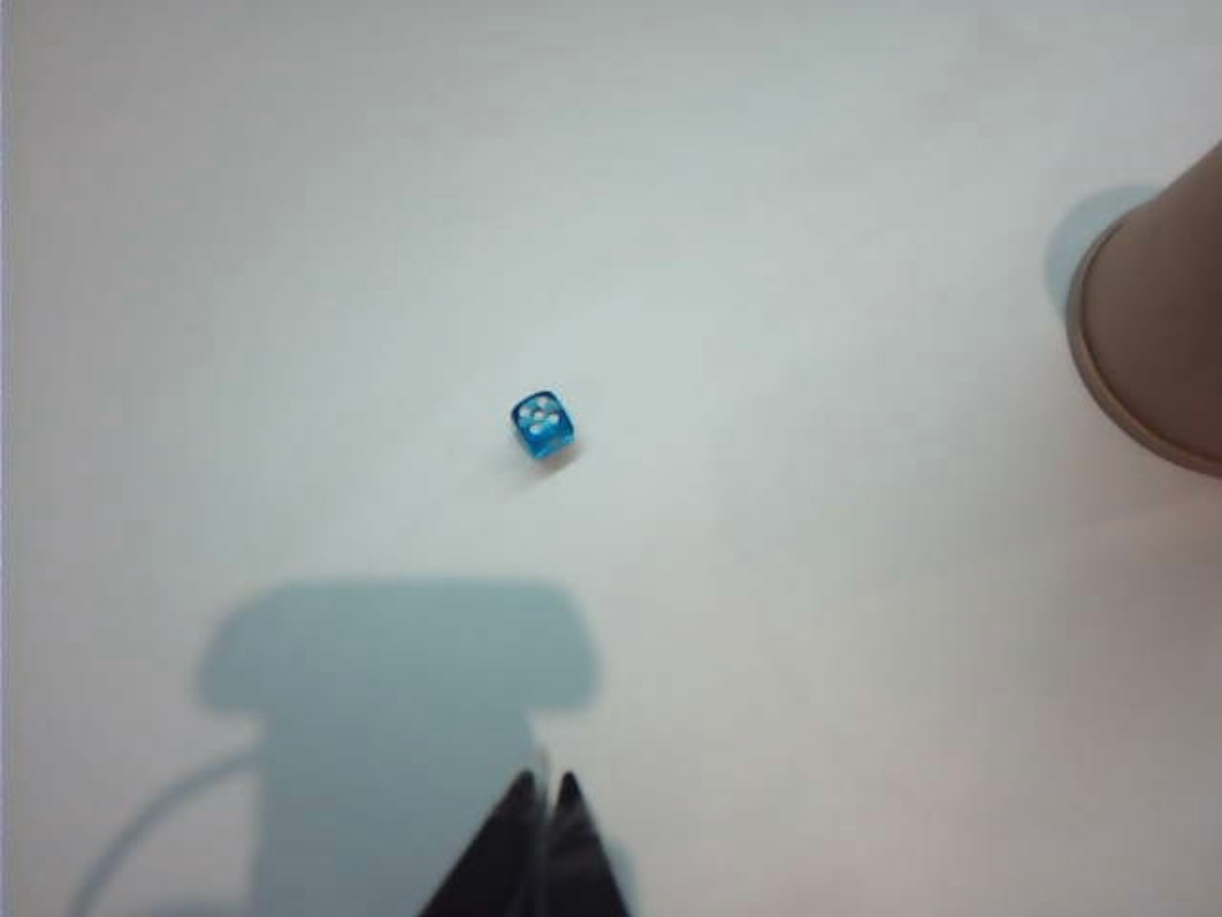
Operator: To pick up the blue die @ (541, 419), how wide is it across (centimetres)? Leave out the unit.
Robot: 1.2
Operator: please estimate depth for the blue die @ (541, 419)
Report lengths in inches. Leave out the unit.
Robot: 7.8
